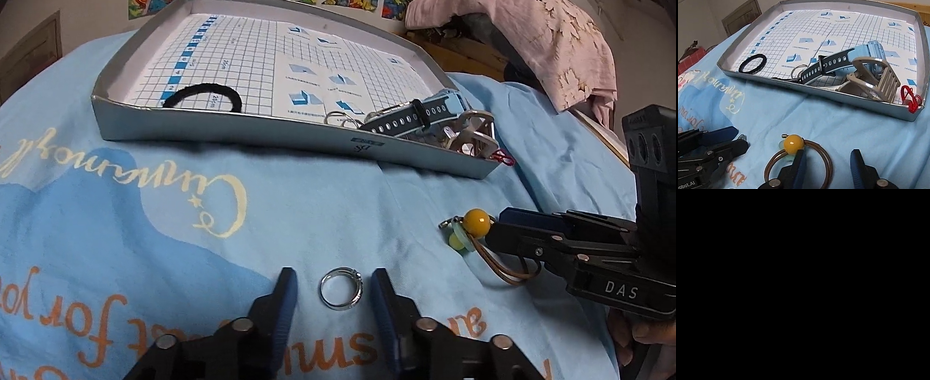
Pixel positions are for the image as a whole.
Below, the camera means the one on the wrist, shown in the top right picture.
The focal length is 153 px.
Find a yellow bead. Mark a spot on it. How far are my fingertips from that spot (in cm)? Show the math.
Where the fingertips would meet: pixel (827, 157), depth ≈ 12.9 cm
Yellow bead: pixel (794, 143), depth ≈ 12.3 cm
Ahead = object depth - fingertip depth = 12.3 - 12.9 = -0.6 cm
Right of the fingertips ≈ -2.7 cm
Down from the fingertips ≈ -1.3 cm
Total distance = √(ahead² + right² + down²) = √((-0.6)² + (-2.7)² + (-1.3)²) = 3.1 cm
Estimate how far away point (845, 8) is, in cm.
28.5
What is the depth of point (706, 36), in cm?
159.2
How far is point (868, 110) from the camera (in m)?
0.17
